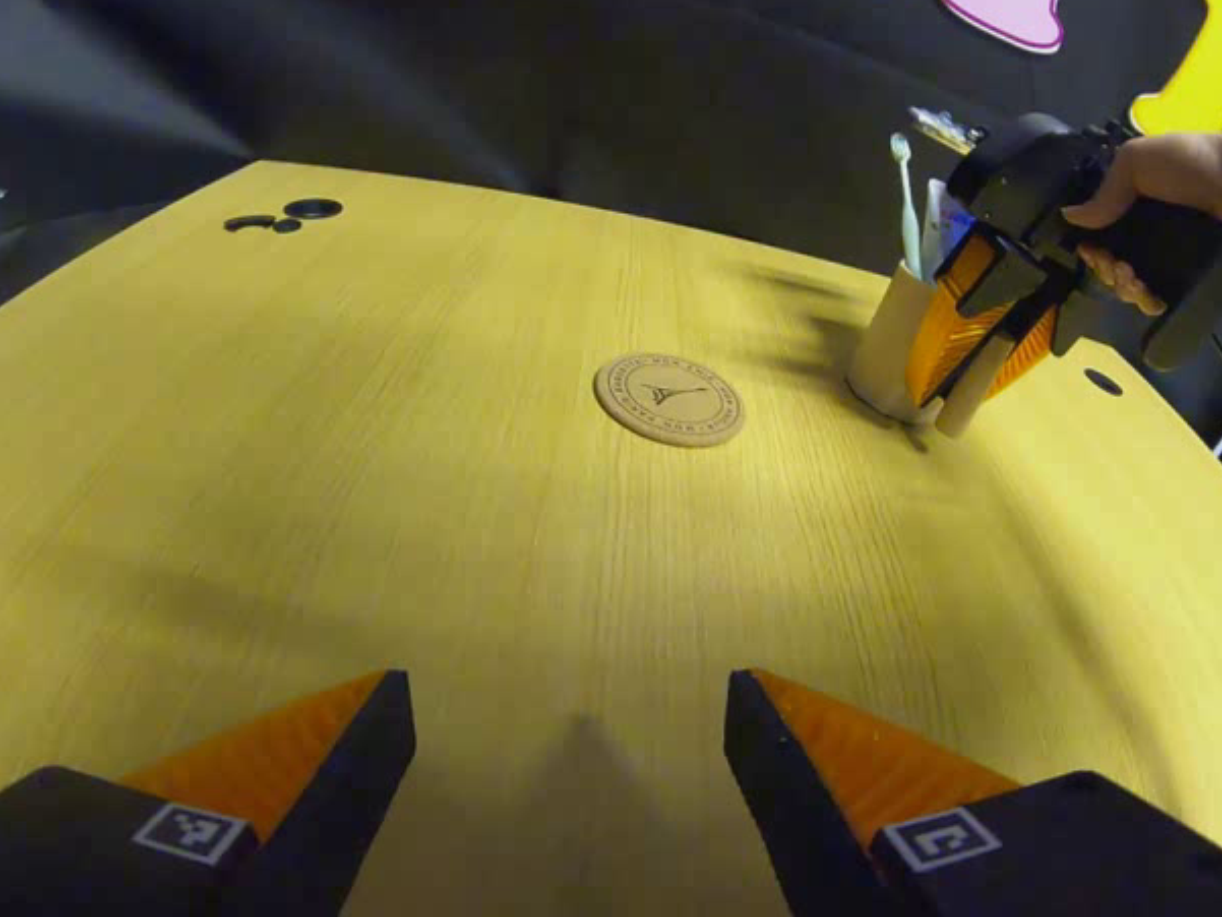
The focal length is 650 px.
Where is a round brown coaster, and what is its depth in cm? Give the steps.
Position in the image: (665, 395)
Edges: (596, 375), (741, 423)
Span in the image = √((741 - 596)² + (423 - 375)²) = 153 px
True span ≈ 8.8 cm
Distance from the camera = focal length · true span / span in the image = 650 · 8.8 / 153 = 37.4 cm
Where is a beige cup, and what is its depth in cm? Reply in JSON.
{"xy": [881, 348], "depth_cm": 39.1}
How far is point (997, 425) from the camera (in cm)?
42.1
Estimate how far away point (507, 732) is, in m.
0.185
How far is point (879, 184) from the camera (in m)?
0.566
